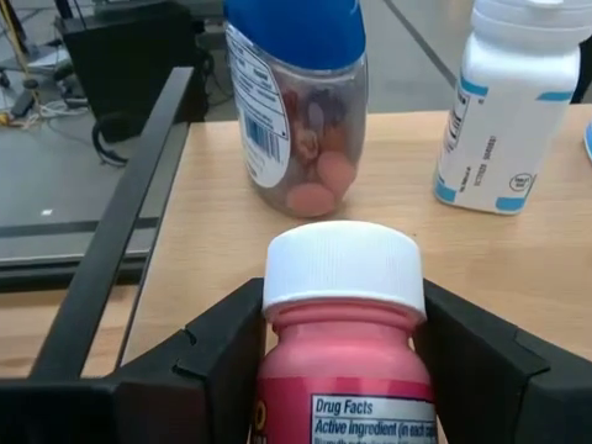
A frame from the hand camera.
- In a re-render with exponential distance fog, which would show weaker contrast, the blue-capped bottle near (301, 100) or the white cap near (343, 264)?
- the blue-capped bottle
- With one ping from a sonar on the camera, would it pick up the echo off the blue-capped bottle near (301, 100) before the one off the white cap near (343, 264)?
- no
